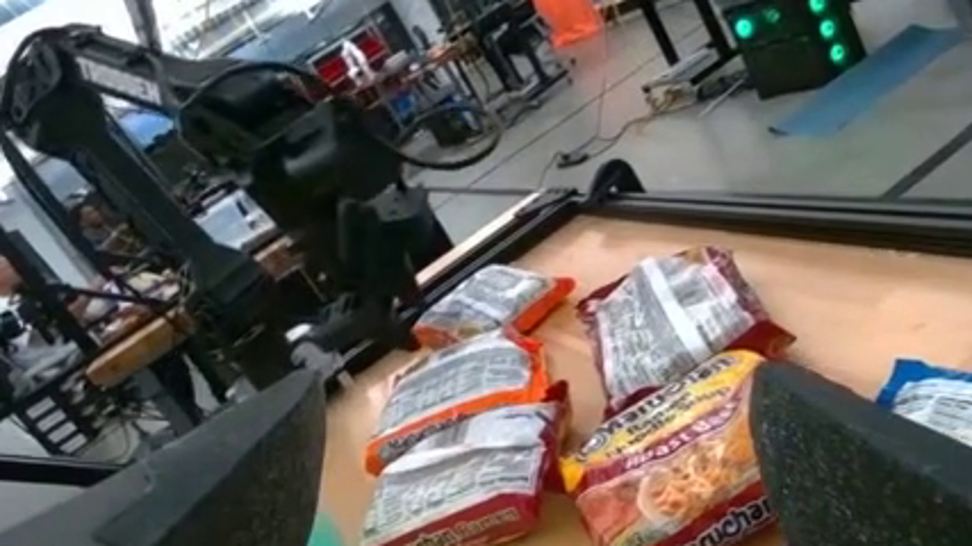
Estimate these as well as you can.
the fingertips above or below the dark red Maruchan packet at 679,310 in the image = below
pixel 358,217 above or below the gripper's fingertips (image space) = above
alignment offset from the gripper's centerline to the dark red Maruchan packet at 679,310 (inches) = right 4.6; down 4.6
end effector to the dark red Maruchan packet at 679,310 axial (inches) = 12.3
